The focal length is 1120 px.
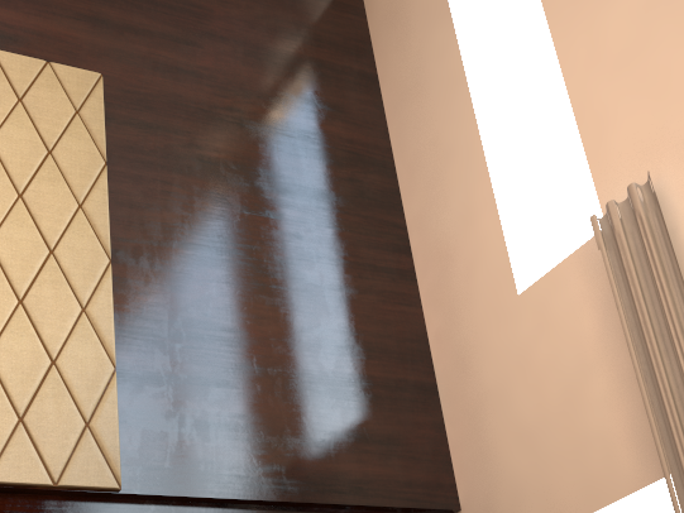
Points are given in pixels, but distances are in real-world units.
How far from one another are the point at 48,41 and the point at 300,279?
186 centimetres

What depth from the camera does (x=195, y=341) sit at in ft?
18.1

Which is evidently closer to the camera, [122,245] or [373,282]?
[122,245]

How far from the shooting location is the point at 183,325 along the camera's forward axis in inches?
217

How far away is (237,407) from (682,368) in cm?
211

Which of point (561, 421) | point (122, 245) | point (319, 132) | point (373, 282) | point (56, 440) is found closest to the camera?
point (56, 440)

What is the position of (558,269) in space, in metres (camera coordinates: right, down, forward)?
(1.04, 0.07, 5.42)

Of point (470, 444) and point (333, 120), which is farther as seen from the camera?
point (333, 120)

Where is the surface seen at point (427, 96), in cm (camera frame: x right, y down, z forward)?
(51, -94, 669)

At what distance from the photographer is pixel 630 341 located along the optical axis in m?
4.79

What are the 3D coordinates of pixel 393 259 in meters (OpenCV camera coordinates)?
(0.30, 0.02, 6.48)

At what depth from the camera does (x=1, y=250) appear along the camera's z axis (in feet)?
17.0

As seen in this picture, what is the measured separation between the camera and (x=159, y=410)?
17.1ft

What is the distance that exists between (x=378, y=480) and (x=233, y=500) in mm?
821

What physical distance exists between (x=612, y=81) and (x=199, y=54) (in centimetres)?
245

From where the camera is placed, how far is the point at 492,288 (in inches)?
231

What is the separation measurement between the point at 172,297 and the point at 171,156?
0.88 metres

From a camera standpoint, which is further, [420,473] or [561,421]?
[420,473]

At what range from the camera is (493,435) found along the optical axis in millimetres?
5654

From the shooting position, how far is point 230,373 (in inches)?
217

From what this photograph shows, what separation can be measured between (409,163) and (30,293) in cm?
255

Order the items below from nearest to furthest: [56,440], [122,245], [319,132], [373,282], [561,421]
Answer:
1. [56,440]
2. [561,421]
3. [122,245]
4. [373,282]
5. [319,132]

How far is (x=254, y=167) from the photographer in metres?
6.31
